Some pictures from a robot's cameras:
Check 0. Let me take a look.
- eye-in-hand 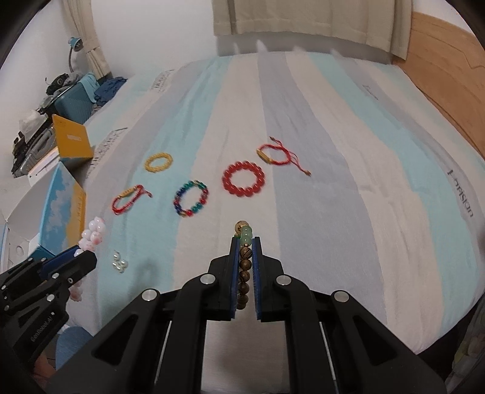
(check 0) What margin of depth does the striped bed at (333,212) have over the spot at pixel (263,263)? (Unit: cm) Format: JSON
{"estimate_cm": 17.6}
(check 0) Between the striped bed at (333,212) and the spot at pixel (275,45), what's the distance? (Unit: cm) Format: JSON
{"estimate_cm": 112.7}
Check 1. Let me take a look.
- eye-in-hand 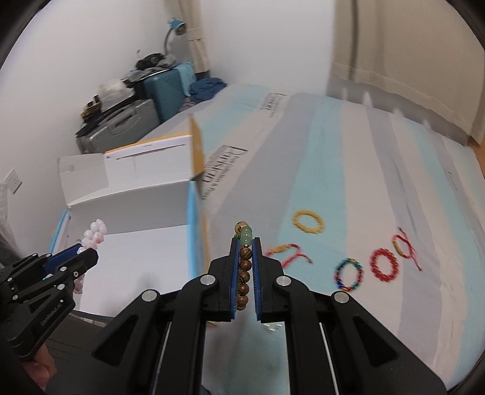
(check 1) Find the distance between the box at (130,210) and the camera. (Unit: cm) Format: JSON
{"estimate_cm": 34.0}
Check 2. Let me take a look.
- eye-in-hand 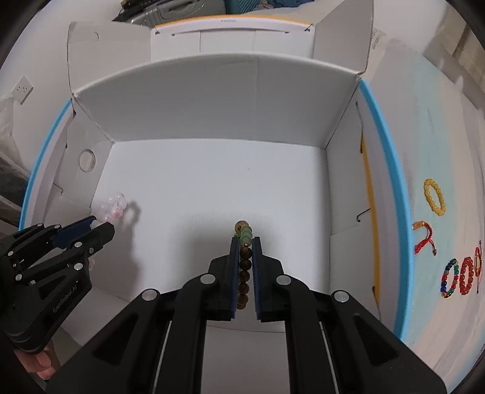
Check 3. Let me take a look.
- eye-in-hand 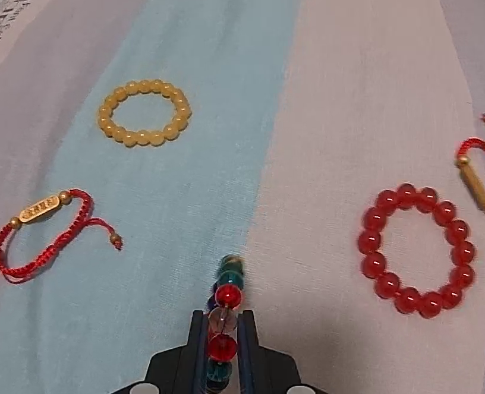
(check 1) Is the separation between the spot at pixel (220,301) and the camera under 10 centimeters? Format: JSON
{"estimate": true}
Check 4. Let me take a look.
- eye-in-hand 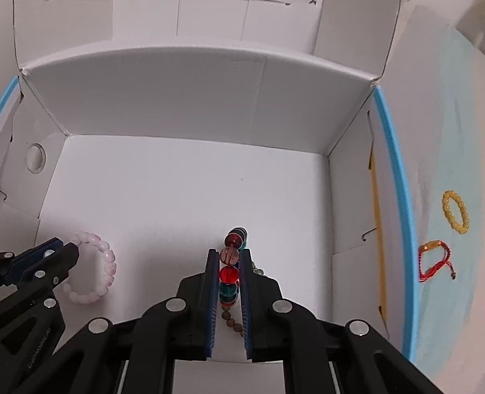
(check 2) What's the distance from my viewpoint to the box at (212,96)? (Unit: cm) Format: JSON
{"estimate_cm": 16.9}
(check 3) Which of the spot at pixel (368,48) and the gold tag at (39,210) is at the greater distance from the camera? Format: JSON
{"estimate": "spot at pixel (368,48)"}
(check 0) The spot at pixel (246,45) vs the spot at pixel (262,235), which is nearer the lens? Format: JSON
{"estimate": "spot at pixel (262,235)"}
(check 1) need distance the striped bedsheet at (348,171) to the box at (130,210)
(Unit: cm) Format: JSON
{"estimate_cm": 60.4}
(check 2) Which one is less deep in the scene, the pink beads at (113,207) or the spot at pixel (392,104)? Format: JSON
{"estimate": "pink beads at (113,207)"}
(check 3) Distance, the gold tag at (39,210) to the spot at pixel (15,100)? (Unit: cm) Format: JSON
{"estimate_cm": 13.8}
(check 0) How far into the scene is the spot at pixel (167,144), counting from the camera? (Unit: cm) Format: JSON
{"estimate_cm": 41.5}
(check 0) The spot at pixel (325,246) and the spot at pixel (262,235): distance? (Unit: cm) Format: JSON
{"estimate_cm": 8.9}
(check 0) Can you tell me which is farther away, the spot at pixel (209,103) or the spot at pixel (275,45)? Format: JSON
{"estimate": "spot at pixel (275,45)"}
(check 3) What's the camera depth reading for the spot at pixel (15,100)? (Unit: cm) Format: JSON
{"estimate_cm": 27.7}
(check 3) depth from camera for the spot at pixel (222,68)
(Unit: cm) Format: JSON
{"estimate_cm": 26.6}
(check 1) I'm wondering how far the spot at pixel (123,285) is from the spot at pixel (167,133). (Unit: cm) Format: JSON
{"estimate_cm": 68.0}
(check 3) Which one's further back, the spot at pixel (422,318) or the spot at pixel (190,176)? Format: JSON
{"estimate": "spot at pixel (190,176)"}
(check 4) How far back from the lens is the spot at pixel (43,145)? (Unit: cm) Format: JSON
{"estimate_cm": 21.3}
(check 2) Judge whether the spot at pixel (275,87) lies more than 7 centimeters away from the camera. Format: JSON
{"estimate": true}
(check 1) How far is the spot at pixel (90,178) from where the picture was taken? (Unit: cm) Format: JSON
{"estimate_cm": 39.5}
